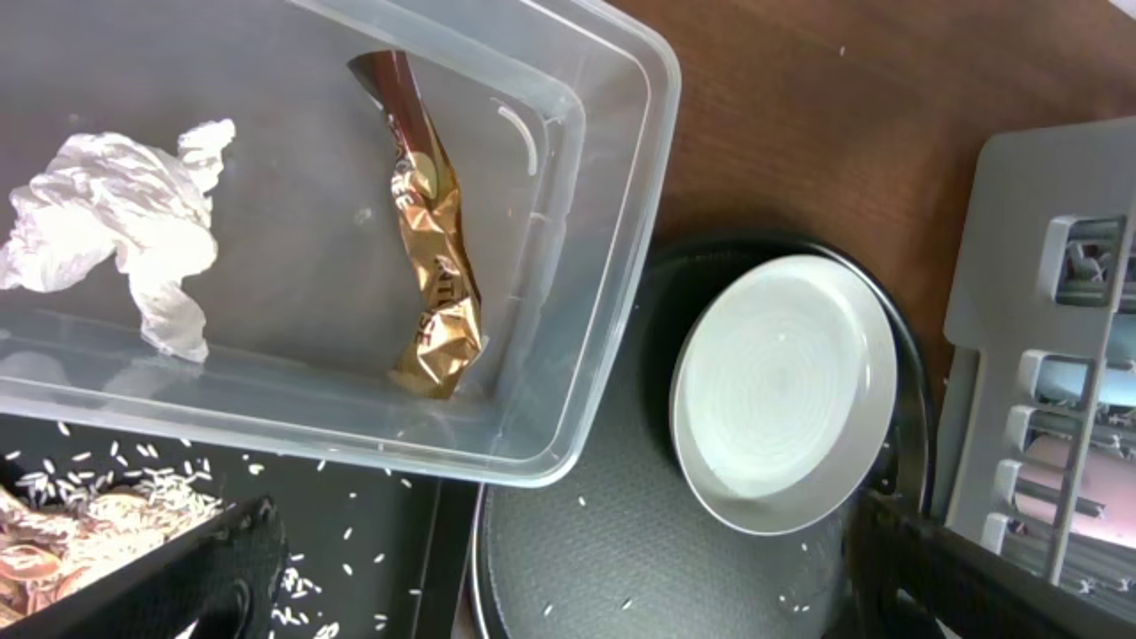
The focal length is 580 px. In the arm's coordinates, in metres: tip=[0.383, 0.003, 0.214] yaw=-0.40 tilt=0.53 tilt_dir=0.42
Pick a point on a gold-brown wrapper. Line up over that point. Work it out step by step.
Gold-brown wrapper: pixel (444, 348)
Going straight down, the gripper lands at: (415, 359)
Error right in the picture: about 0.013 m
Error up in the picture: about 0.005 m
Picture right, in the arm's axes = (cos(yaw), sin(yaw)) = (cos(-0.40), sin(-0.40)) = (0.921, -0.389)
Picture up, in the arm's axes = (-sin(yaw), cos(yaw)) = (0.389, 0.921)
Move = error right * picture right + error up * picture up = 0.013 * (0.921, -0.389) + 0.005 * (0.389, 0.921) = (0.014, 0.000) m
New position = tip + move = (0.383, 0.003) + (0.014, 0.000) = (0.397, 0.003) m
Length of the move = sqrt(0.014^2 + 0.000^2) = 0.014 m
Lined up to begin with (within 0.02 m)? 0.014 < 0.02, so yes
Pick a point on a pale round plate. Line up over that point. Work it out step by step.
Pale round plate: pixel (783, 391)
Going straight down, the gripper lands at: (415, 359)
Error right in the picture: about 0.251 m
Error up in the picture: about -0.038 m
Picture right, in the arm's axes = (cos(yaw), sin(yaw)) = (cos(-0.40), sin(-0.40)) = (0.921, -0.389)
Picture up, in the arm's axes = (-sin(yaw), cos(yaw)) = (0.389, 0.921)
Move = error right * picture right + error up * picture up = 0.251 * (0.921, -0.389) + (-0.038) * (0.389, 0.921) = (0.216, -0.133) m
New position = tip + move = (0.383, 0.003) + (0.216, -0.133) = (0.599, -0.130) m
Length of the move = sqrt(0.216^2 + (-0.133)^2) = 0.254 m
Lined up to begin with (within 0.02 m)? 0.254 >= 0.02, so no
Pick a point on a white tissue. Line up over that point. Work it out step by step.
White tissue: pixel (116, 201)
Going straight down, the gripper lands at: (415, 359)
Error right in the picture: about -0.111 m
Error up in the picture: about 0.066 m
Picture right, in the arm's axes = (cos(yaw), sin(yaw)) = (cos(-0.40), sin(-0.40)) = (0.921, -0.389)
Picture up, in the arm's axes = (-sin(yaw), cos(yaw)) = (0.389, 0.921)
Move = error right * picture right + error up * picture up = -0.111 * (0.921, -0.389) + 0.066 * (0.389, 0.921) = (-0.077, 0.104) m
New position = tip + move = (0.383, 0.003) + (-0.077, 0.104) = (0.306, 0.107) m
Length of the move = sqrt((-0.077)^2 + 0.104^2) = 0.129 m
Lined up to begin with (within 0.02 m)? 0.129 >= 0.02, so no
